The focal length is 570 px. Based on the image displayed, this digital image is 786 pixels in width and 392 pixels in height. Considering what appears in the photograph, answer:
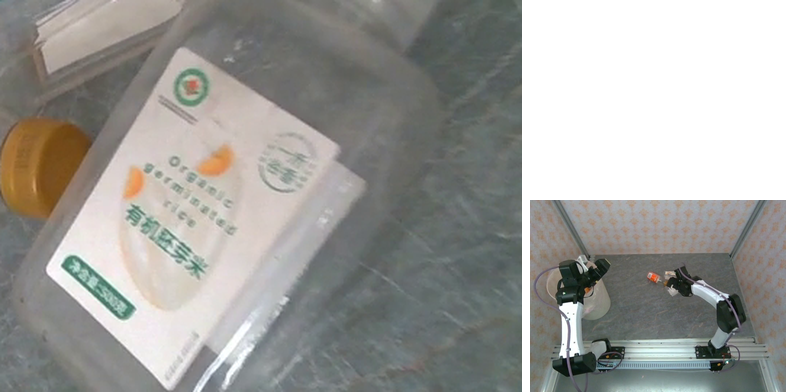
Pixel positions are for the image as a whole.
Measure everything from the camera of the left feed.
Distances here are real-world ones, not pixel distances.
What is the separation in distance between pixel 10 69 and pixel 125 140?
0.236 ft

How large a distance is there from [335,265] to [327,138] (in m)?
0.042

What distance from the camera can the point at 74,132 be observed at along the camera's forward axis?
8.63 inches

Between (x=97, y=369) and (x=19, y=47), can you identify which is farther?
(x=19, y=47)

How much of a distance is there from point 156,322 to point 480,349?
103mm

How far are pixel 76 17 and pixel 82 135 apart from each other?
0.153 ft

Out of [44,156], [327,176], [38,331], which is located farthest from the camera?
[44,156]

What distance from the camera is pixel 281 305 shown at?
166 mm

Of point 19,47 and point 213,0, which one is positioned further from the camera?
point 19,47

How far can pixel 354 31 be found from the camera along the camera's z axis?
0.161m

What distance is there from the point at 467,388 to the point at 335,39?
0.117 metres

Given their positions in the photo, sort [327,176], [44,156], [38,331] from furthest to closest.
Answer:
[44,156], [38,331], [327,176]

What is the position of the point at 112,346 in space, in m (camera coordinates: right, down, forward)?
(-0.047, 0.047, 0.172)

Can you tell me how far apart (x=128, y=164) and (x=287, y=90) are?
0.054 m

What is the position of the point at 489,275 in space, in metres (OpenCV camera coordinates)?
(0.072, 0.025, 0.189)

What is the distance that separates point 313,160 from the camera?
0.157 metres

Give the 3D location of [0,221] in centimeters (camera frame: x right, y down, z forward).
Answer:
(-12.5, 1.2, 25.9)

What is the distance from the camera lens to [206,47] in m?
0.172

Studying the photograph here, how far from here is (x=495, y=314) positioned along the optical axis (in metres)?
0.187

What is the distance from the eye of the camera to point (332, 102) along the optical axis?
158 mm

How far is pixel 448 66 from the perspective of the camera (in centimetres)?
20.0

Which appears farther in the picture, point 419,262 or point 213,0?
point 419,262

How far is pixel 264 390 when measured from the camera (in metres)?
0.209
